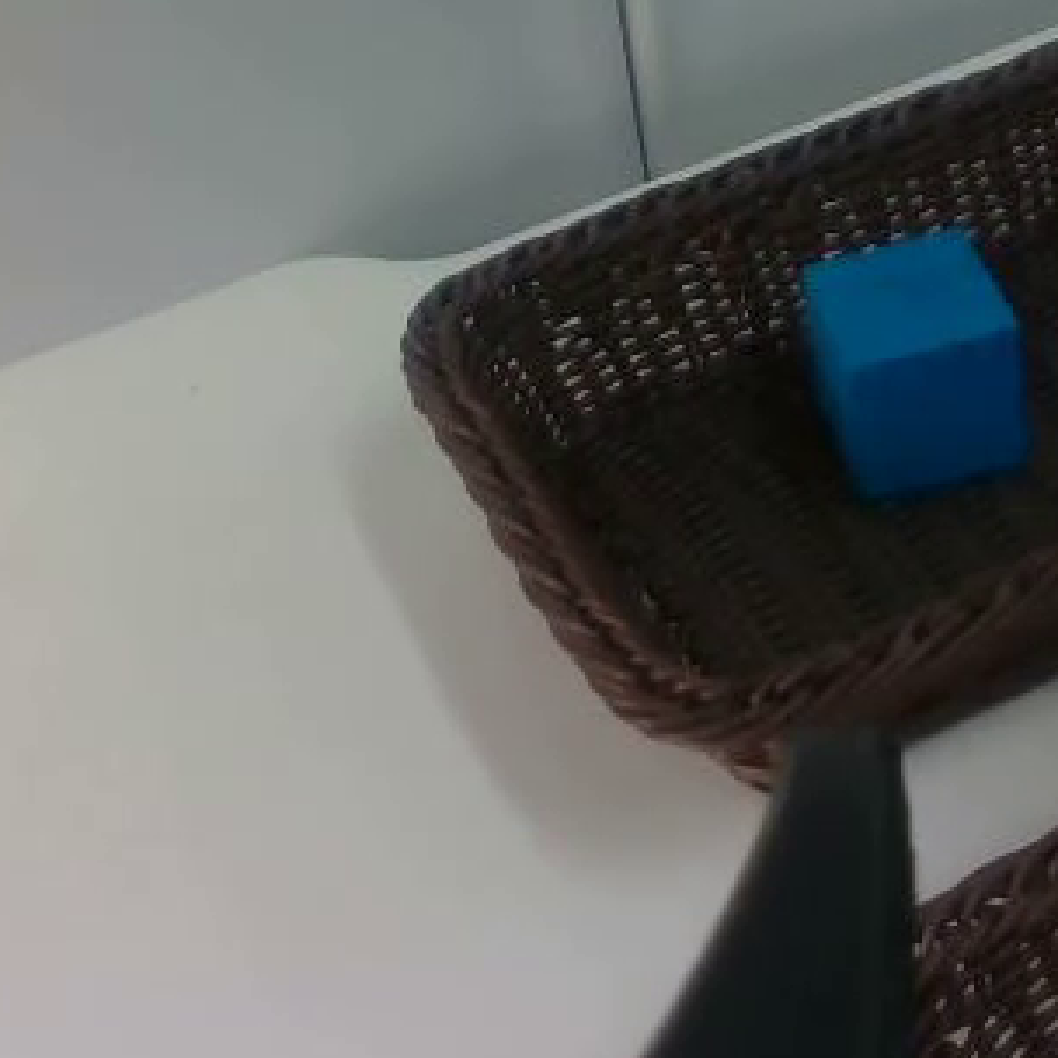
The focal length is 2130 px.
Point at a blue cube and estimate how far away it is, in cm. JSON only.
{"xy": [917, 332], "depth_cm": 57.4}
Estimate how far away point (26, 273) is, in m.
0.69
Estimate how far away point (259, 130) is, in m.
0.70
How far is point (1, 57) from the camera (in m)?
0.64
